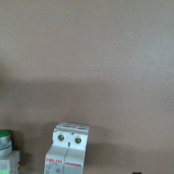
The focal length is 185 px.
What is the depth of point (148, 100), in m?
0.221
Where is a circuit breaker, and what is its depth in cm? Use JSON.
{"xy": [64, 168], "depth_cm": 17.4}
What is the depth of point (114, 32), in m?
0.208
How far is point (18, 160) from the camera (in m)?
0.238
